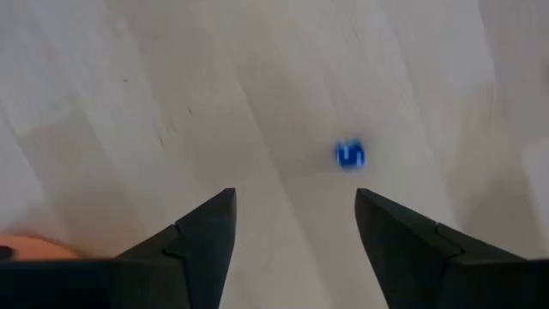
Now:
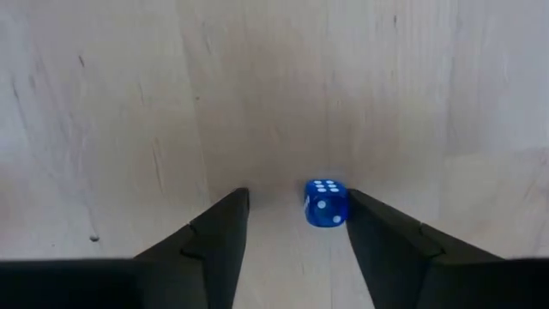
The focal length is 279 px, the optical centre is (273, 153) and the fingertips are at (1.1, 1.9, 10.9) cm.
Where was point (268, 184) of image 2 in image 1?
[311, 150]
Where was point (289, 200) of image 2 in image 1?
[327, 159]
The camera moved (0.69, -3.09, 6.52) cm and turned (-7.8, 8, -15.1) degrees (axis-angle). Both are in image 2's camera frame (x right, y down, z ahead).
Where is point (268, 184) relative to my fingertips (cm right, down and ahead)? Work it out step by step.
Match in image 1: (311, 150)
Lens distortion: small
With the camera's turn undone = (311, 150) rotated by (7.8, -8, 15.1) degrees = (277, 117)
Disparity in y = 117 − 184 = -67 px
Pixels from centre = 117 − 153 = -36 px
Depth = (focal length × move down − pixels from centre × move ahead) ÷ disparity = (279 × (-3.09) − (-36) × 6.52) ÷ (-67) = (-862.11 − (-234.72)) ÷ (-67) = -627.39 ÷ (-67) = 9.4 cm
Right of the camera = (x − centre x) × depth ÷ focal length = (268 − 273) × 9.4 ÷ 279 = -0.2 cm
Down from the camera = (y − centre y) × depth ÷ focal length = (184 − 153) × 9.4 ÷ 279 = 1.0 cm
Offset = (right, down, depth) − fingertips = (-0.2, 1.0, 9.4) − (1.1, 1.9, 10.9) = (-1.3, -0.9, -1.5) cm
Between the fingers? maybe
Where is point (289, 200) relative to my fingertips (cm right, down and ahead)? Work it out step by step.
Match in image 1: (327, 159)
Lens distortion: small
With the camera's turn undone = (327, 159) rotated by (7.8, -8, 15.1) degrees = (289, 130)
Disparity in y = 130 − 200 = -70 px
Pixels from centre = 130 − 153 = -23 px
Depth = (focal length × move down − pixels from centre × move ahead) ÷ disparity = (279 × (-3.09) − (-23) × 6.52) ÷ (-70) = (-862.11 − (-149.96)) ÷ (-70) = -712.15 ÷ (-70) = 10.2 cm
Right of the camera = (x − centre x) × depth ÷ focal length = (289 − 273) × 10.2 ÷ 279 = 0.6 cm
Down from the camera = (y − centre y) × depth ÷ focal length = (200 − 153) × 10.2 ÷ 279 = 1.7 cm
Offset = (right, down, depth) − fingertips = (0.6, 1.7, 10.2) − (1.1, 1.9, 10.9) = (-0.5, -0.2, -0.7) cm
Between the fingers? yes
